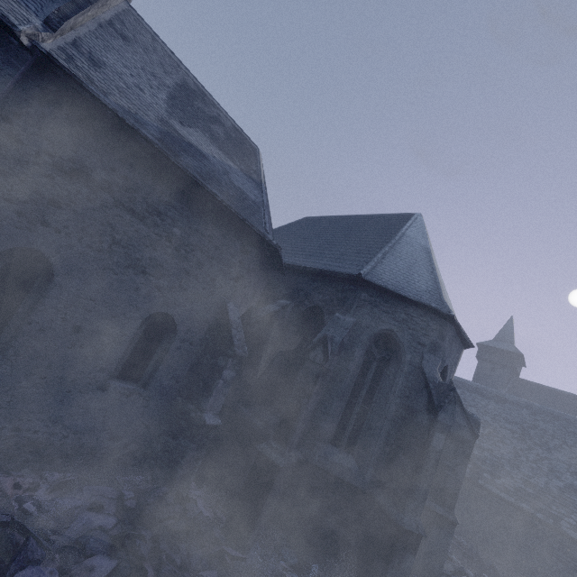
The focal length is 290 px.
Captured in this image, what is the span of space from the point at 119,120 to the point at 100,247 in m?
2.71

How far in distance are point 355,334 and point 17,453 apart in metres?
8.09

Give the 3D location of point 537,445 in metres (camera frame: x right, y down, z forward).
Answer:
(14.95, 9.43, 17.30)

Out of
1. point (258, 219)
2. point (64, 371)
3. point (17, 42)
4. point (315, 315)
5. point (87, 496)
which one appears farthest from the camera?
point (315, 315)

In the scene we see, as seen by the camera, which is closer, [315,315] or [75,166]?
[75,166]

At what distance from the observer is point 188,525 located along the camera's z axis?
5816 millimetres

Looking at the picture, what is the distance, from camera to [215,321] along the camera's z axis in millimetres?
8188

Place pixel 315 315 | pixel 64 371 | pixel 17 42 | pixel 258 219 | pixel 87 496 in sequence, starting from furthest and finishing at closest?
pixel 315 315 → pixel 258 219 → pixel 64 371 → pixel 87 496 → pixel 17 42

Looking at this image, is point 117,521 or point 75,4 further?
point 75,4

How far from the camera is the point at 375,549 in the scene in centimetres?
652

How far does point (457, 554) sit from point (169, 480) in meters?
12.3

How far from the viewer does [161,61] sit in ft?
28.8

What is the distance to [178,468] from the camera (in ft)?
22.9

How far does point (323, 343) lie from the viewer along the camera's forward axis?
7.20m

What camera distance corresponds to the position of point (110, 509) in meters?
5.51

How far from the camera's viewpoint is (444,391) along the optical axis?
7.22 m

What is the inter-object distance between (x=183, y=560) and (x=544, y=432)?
22690 millimetres

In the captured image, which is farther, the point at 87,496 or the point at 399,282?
the point at 399,282

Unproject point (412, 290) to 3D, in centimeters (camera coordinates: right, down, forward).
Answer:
(381, 7, 887)

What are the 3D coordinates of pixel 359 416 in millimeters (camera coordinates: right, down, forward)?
(2035, 3695, 8297)

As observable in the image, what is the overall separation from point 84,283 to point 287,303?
5.90 metres

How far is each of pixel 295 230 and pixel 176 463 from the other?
1146cm

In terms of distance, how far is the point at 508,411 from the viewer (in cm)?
2022
